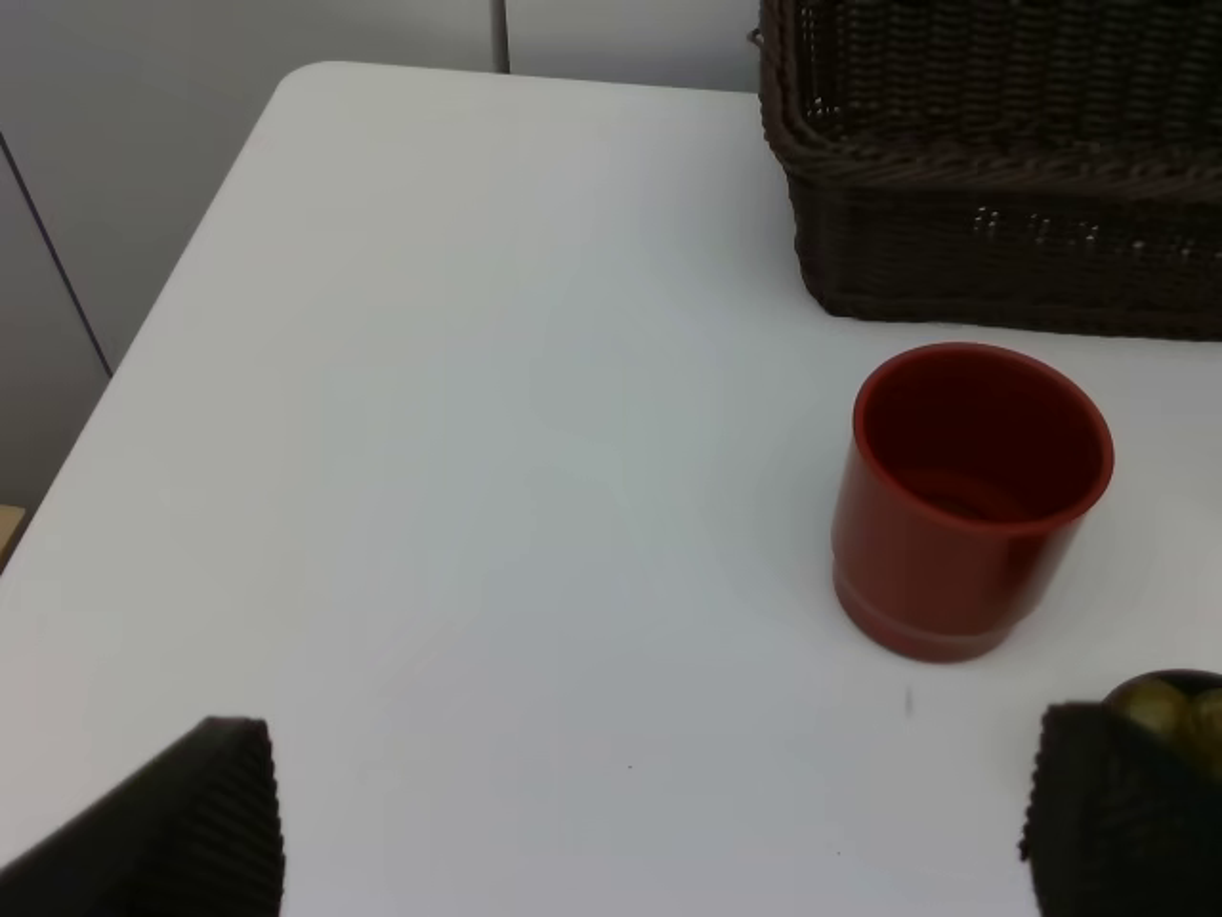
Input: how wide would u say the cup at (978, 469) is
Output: My estimate is 73mm.
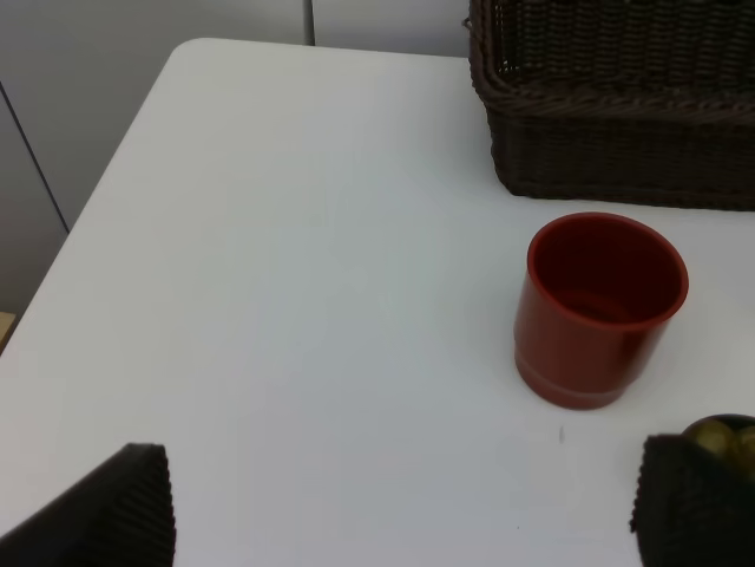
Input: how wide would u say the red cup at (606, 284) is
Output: My estimate is 74mm.
